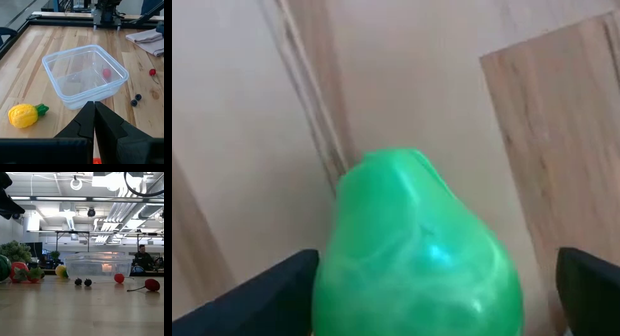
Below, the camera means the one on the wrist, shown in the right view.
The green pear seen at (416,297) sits 3cm from the gripper's fingertips.
